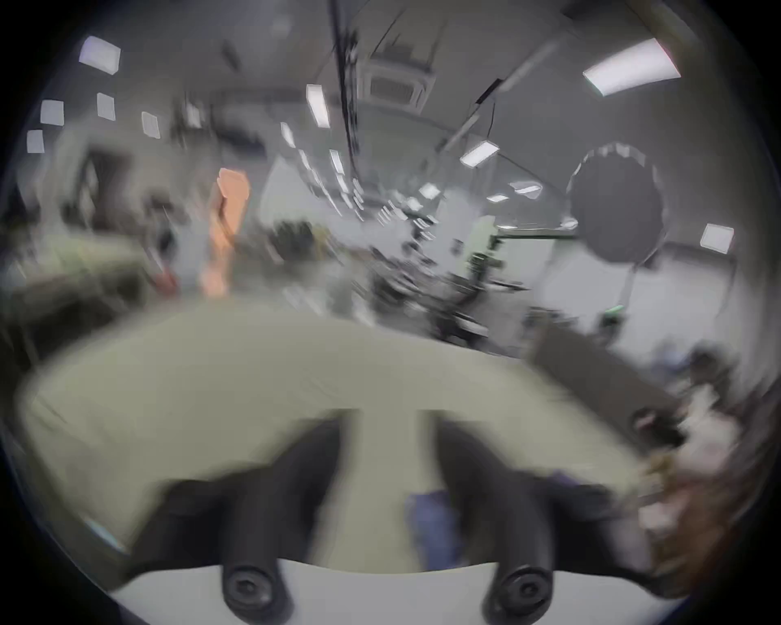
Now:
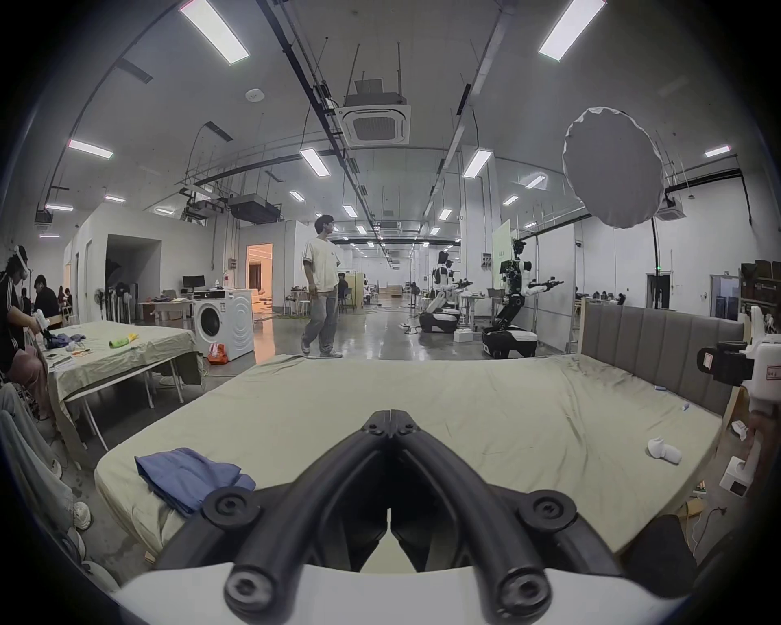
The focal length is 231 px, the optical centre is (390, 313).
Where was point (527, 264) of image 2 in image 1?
[498, 262]
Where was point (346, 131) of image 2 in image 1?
[361, 86]
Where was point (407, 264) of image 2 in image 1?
[375, 228]
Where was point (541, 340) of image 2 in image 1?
[488, 336]
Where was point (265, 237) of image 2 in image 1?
[243, 172]
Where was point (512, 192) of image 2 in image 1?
[501, 191]
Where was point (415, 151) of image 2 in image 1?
[420, 123]
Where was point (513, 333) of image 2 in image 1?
[467, 324]
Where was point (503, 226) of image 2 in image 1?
[483, 220]
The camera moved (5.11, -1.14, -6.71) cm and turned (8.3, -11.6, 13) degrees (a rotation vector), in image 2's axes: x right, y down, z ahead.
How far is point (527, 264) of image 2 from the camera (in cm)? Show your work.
Match in image 1: (498, 262)
Lens distortion: too large to triangulate
Depth ≈ 243.3 cm
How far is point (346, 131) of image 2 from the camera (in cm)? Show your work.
Match in image 1: (361, 86)
Lens distortion: too large to triangulate
Depth ≈ 278.9 cm
